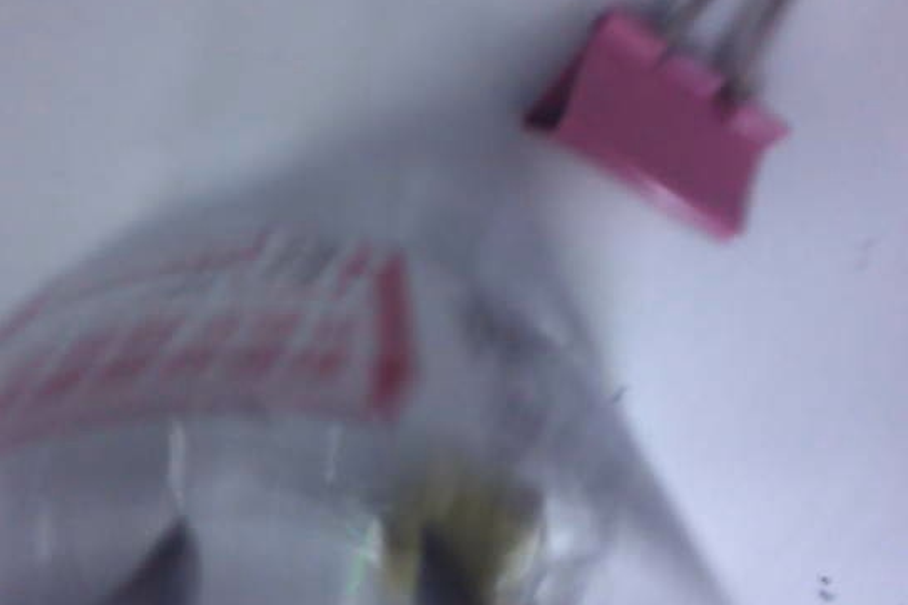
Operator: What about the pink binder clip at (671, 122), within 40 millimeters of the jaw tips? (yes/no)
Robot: no
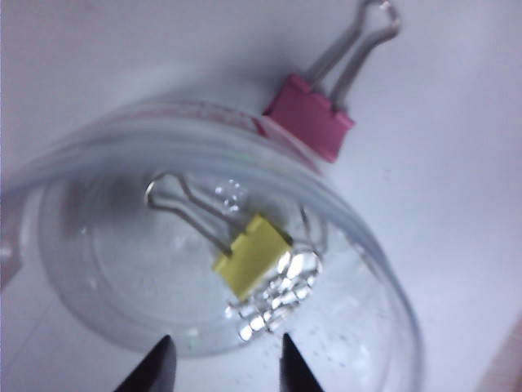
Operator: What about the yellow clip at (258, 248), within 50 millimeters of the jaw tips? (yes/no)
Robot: yes
